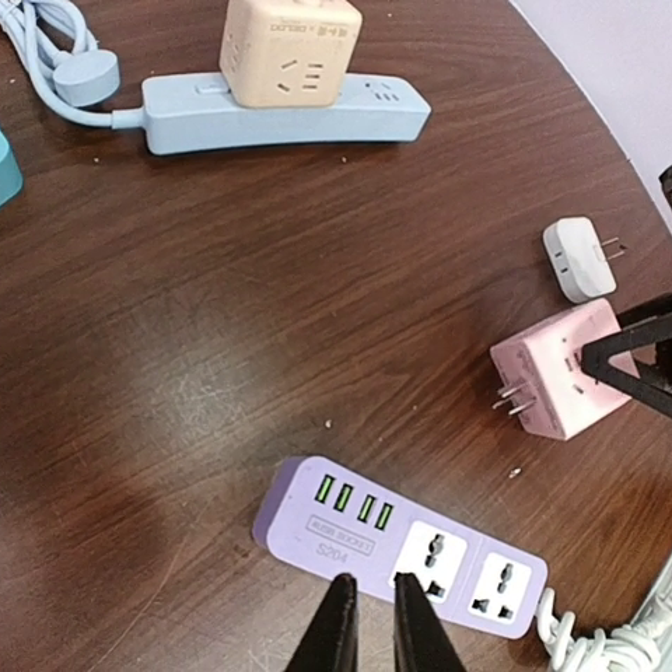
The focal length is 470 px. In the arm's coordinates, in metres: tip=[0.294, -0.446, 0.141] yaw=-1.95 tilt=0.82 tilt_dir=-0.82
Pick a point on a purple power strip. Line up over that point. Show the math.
Purple power strip: at (326, 521)
Spot straight below the gripper: (273, 543)
Offset right in the image ~ 0.023 m
Offset up in the image ~ 0.010 m
Image right, in the arm's axes = (cos(yaw), sin(yaw)) = (cos(-1.95), sin(-1.95)) = (-0.370, -0.929)
Image up, in the arm's axes = (-sin(yaw), cos(yaw)) = (0.929, -0.370)
Move = offset right * image right + offset up * image up = 0.023 * (-0.370, -0.929) + 0.010 * (0.929, -0.370) = (0.001, -0.025) m
Target = tip + move = (0.294, -0.446) + (0.001, -0.025) = (0.295, -0.471) m
Length of the move = sqrt(0.001**2 + (-0.025)**2) = 0.025 m
Lined up before the move (within 0.02 m)? 0.025 >= 0.02, so no
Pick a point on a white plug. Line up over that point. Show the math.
White plug: at (576, 252)
Spot straight below the gripper: (273, 543)
Offset right in the image ~ 0.217 m
Offset up in the image ~ 0.192 m
Image right, in the arm's axes = (cos(yaw), sin(yaw)) = (cos(-1.95), sin(-1.95)) = (-0.370, -0.929)
Image up, in the arm's axes = (-sin(yaw), cos(yaw)) = (0.929, -0.370)
Move = offset right * image right + offset up * image up = 0.217 * (-0.370, -0.929) + 0.192 * (0.929, -0.370) = (0.098, -0.273) m
Target = tip + move = (0.294, -0.446) + (0.098, -0.273) = (0.392, -0.719) m
Length of the move = sqrt(0.098**2 + (-0.273)**2) = 0.290 m
Lined up before the move (within 0.02 m)? 0.290 >= 0.02, so no
